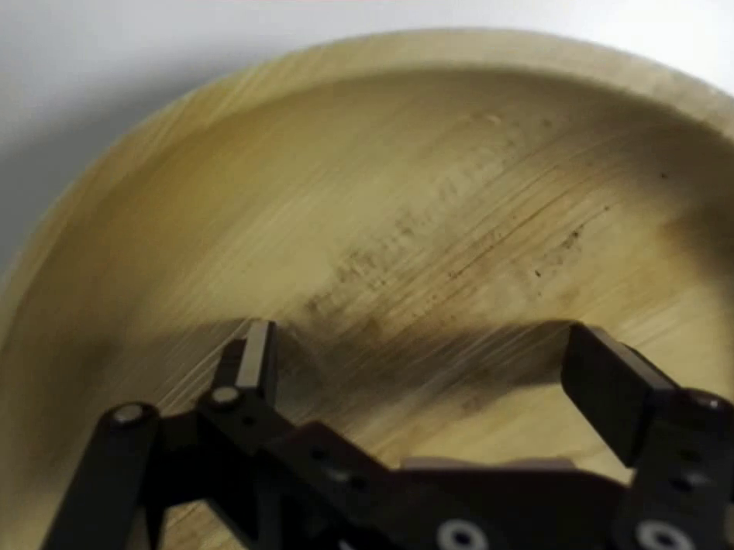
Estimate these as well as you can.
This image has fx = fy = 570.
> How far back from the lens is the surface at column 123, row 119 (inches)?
It's about 6.8 inches away.
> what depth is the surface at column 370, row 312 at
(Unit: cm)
Looks like 16.0 centimeters.
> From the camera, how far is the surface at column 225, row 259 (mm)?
I'd estimate 155 millimeters.
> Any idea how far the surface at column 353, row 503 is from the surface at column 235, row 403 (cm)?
Just about 4.1 centimeters.
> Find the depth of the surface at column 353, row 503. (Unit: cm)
About 8.0 centimeters from the camera.
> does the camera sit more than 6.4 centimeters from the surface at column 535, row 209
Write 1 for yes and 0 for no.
1
